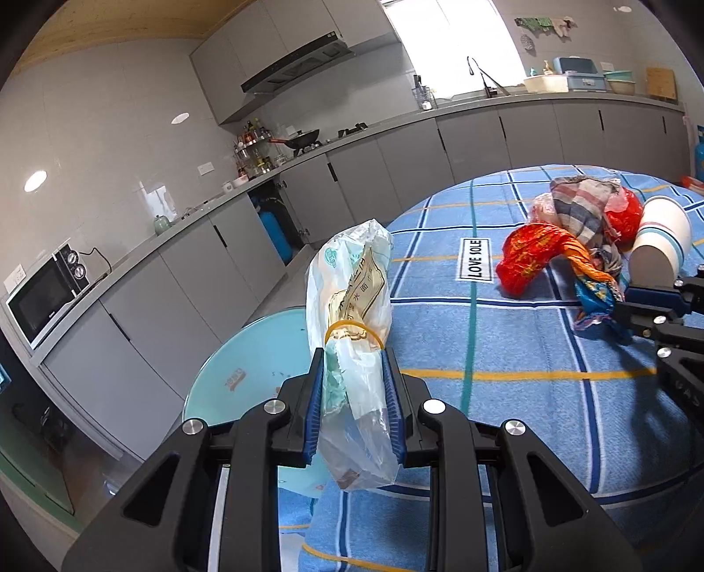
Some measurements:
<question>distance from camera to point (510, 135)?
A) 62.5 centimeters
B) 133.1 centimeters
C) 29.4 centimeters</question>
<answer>B</answer>
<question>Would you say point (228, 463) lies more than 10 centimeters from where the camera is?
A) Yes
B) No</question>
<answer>B</answer>
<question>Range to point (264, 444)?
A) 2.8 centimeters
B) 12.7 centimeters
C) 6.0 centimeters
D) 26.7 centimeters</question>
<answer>C</answer>
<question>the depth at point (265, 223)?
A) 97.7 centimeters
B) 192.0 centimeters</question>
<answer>B</answer>
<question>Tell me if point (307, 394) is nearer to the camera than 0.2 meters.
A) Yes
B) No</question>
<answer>A</answer>
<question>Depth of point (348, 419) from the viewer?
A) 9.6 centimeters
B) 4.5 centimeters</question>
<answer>A</answer>
